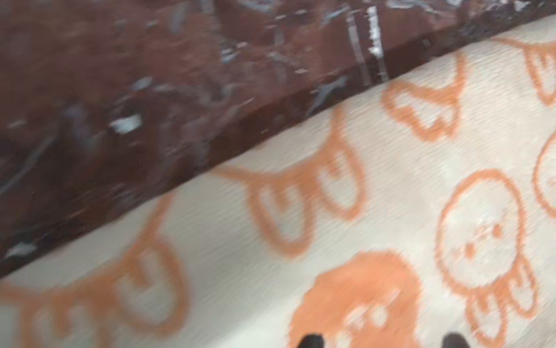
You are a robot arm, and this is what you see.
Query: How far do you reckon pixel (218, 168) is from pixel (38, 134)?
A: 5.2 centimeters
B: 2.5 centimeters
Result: A
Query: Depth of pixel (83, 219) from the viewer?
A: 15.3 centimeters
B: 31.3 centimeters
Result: A
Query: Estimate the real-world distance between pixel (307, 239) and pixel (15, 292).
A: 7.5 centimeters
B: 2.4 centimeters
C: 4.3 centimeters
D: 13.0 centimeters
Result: A
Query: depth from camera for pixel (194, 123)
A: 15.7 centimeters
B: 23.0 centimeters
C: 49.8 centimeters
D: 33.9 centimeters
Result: A
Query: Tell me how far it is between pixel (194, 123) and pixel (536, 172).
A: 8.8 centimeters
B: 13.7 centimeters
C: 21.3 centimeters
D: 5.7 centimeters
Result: B
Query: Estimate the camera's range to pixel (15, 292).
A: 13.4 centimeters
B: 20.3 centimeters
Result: A
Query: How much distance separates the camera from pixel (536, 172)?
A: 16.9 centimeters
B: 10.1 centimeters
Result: A
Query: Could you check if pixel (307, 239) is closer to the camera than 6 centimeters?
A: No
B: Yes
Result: A
